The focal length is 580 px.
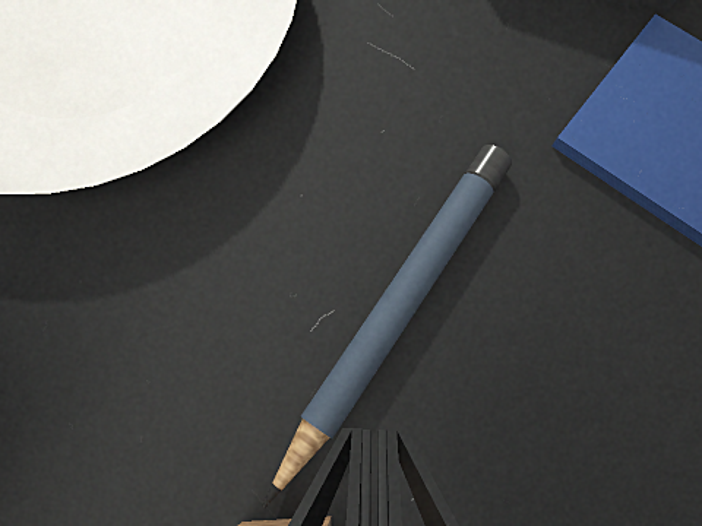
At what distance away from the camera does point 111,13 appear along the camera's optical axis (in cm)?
23.3

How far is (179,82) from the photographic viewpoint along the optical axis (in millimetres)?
221

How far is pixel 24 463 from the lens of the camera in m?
0.190

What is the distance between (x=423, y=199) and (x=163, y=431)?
12.0 cm

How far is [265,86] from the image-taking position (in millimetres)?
227

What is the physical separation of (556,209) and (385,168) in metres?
0.064

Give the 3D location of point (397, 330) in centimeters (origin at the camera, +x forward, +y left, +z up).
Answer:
(18.9, -1.5, -2.2)

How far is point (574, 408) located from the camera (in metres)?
0.192

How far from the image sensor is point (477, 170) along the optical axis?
203mm

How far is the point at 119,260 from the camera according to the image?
208mm

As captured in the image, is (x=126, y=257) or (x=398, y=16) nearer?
(x=126, y=257)

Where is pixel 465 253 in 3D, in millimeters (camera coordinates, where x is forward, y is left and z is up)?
(207, -41, 3)

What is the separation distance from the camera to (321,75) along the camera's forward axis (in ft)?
0.749

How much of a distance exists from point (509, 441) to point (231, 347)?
97mm

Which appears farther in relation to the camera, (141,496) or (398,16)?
(398,16)

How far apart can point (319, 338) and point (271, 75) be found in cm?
10.6

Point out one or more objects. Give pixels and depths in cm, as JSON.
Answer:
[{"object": "tile", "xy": [686, 133], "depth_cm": 21.1}, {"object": "marker", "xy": [392, 313], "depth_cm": 18.9}]
